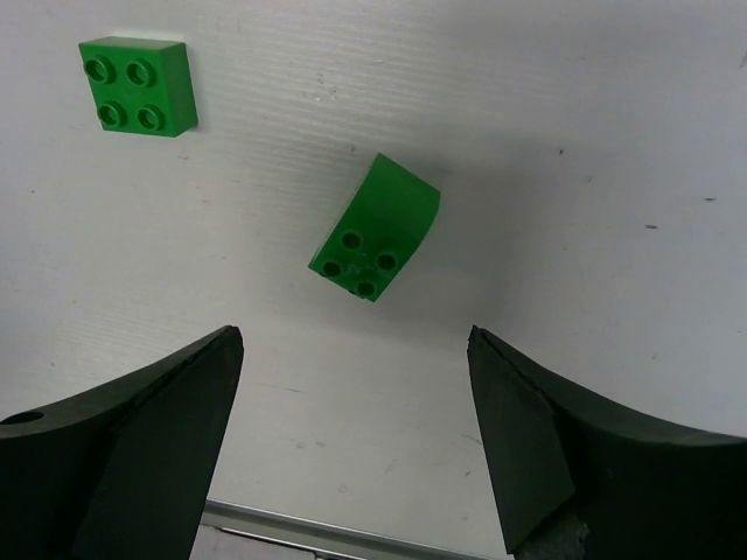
From where the picture was taken, the square green brick near [132, 88] is about seventeen centimetres away.
From where the picture was taken, the curved green brick near [376, 228] is about eighteen centimetres away.
The real-world width of the curved green brick near [376, 228] is close to three centimetres.
